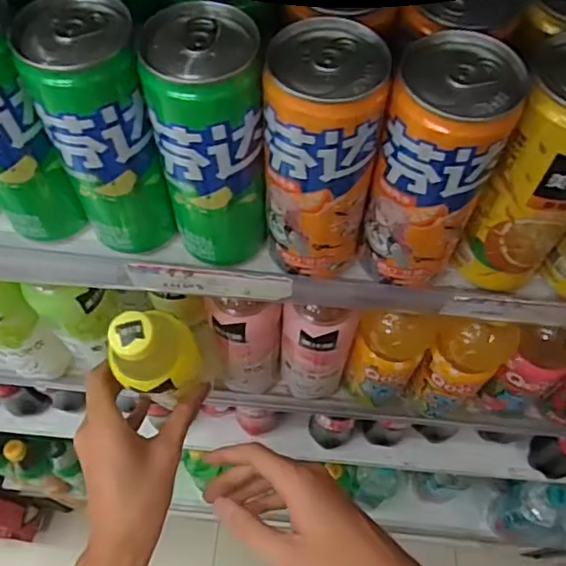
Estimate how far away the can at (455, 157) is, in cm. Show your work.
Opposite edges: (476, 32), (404, 284)
Physical span ≈ 13.6 cm
Apparent span = sqrt((476 - 404)^2 + (284 - 32)^2) = 262 px
Focal length ≈ 580 px
Depth = focal length * physical span / apparent span = 580 * 13.6 / 262 = 30.1 cm
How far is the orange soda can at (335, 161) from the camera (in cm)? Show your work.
Opposite edges: (332, 16), (308, 275)
Physical span ≈ 13.6 cm
Apparent span = sqrt((332 - 308)^2 + (275 - 16)^2) = 260 px
Depth = focal length * physical span / apparent span = 580 * 13.6 / 260 = 30.3 cm
